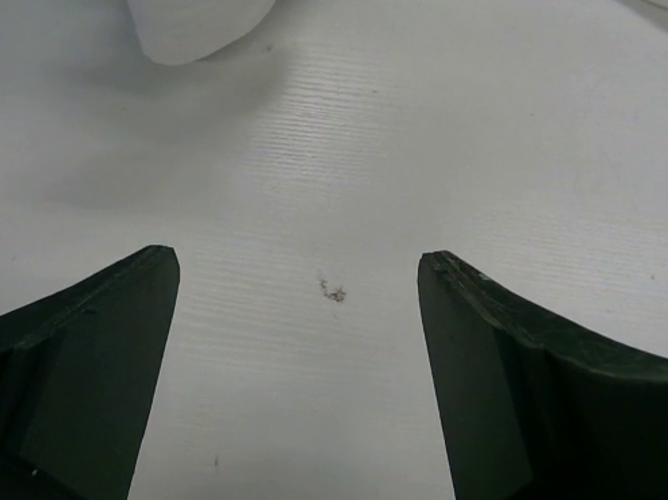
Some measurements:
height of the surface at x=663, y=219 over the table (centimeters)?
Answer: approximately 0.0 cm
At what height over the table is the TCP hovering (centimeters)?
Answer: approximately 17.4 cm
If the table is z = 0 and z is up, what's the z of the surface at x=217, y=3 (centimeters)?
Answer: approximately 9.4 cm
